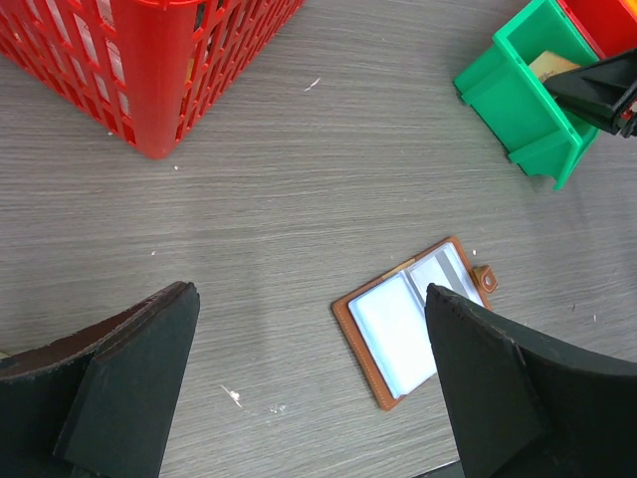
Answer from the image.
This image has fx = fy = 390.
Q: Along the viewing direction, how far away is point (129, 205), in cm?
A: 29.8 cm
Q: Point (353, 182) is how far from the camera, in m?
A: 0.374 m
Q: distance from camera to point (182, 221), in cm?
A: 31.0 cm
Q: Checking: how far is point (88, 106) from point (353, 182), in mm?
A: 223 mm
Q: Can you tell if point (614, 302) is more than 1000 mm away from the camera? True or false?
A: false
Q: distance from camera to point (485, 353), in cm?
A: 9.6 cm
